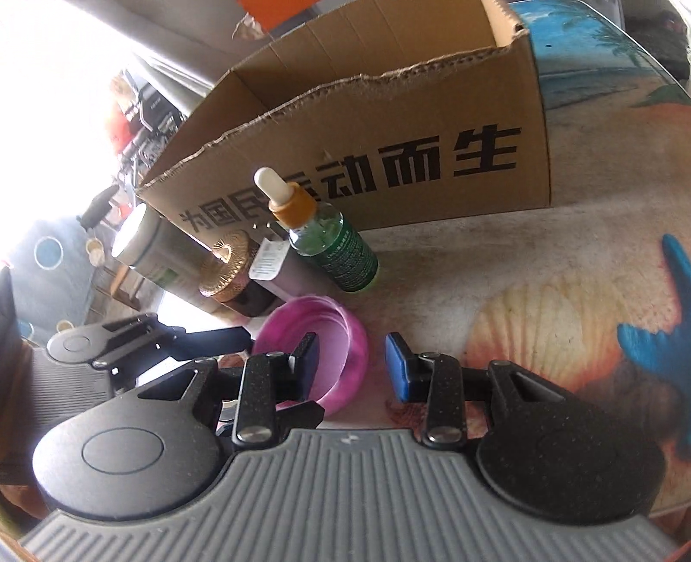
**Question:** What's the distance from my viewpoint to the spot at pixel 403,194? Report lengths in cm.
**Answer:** The depth is 19.0 cm.

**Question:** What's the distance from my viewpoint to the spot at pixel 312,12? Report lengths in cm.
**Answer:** The depth is 79.8 cm.

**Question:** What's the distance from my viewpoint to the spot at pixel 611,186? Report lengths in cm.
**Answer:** The depth is 15.1 cm.

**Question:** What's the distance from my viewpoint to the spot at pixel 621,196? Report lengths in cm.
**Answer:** The depth is 14.4 cm.

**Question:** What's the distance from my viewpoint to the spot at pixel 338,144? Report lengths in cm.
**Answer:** The depth is 16.1 cm.

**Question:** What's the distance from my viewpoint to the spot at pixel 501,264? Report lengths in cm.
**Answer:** The depth is 17.1 cm.

